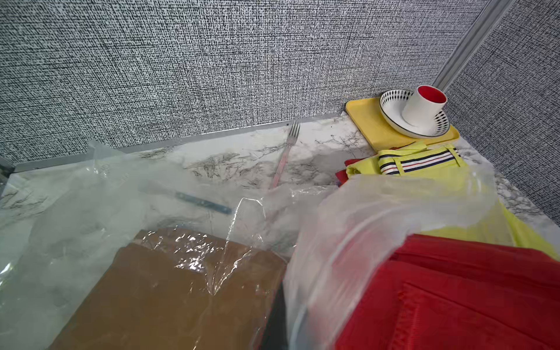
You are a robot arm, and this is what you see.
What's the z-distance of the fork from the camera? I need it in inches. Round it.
20 inches
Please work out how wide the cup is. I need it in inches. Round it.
3 inches
